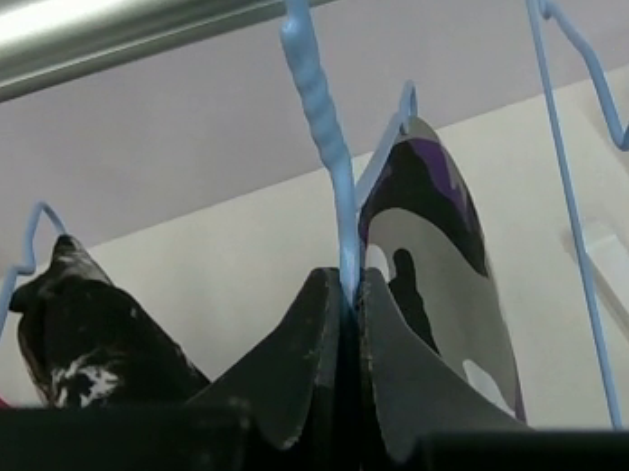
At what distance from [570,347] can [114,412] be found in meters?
0.560

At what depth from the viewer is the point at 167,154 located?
634 millimetres

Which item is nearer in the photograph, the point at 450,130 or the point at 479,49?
the point at 479,49

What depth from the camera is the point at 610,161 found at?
63.8 cm

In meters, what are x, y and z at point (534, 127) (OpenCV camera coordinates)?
(0.215, -0.106, 0.678)

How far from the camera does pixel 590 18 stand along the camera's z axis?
0.638 m

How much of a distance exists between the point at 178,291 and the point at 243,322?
7.4 centimetres

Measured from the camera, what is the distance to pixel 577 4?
0.620 m

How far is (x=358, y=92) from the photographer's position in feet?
2.086

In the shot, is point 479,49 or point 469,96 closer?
point 479,49

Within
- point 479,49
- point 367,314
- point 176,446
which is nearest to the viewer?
point 176,446

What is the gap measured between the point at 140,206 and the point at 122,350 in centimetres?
36.4

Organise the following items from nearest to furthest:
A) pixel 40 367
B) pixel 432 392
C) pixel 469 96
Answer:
pixel 432 392 → pixel 40 367 → pixel 469 96

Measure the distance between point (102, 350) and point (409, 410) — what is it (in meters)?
0.273

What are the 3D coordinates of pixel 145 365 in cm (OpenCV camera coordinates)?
(-7.9, 6.0, 33.6)

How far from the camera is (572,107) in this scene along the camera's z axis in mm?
682

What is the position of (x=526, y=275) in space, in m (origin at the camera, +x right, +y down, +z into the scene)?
(0.179, 0.033, 0.591)

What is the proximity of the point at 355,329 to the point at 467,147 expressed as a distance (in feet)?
1.949

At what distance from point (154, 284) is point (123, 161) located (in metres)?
0.118

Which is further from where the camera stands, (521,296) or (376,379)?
(521,296)

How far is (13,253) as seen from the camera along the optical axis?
68.1 cm

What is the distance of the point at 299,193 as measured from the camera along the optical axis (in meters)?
0.688

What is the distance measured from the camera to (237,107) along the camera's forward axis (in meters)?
0.613
